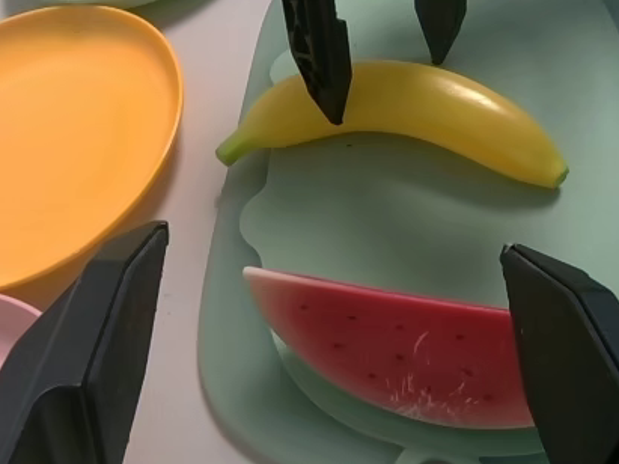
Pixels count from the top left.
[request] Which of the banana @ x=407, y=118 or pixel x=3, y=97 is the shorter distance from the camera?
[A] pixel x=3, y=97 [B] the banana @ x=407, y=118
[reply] B
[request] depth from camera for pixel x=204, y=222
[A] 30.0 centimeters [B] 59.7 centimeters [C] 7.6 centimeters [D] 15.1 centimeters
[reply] A
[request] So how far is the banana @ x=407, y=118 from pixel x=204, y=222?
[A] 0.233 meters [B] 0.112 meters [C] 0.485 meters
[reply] B
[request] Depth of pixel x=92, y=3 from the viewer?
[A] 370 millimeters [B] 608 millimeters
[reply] A
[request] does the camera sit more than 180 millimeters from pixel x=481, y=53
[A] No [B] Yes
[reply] B
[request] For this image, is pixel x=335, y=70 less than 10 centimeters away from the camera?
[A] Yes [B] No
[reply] B
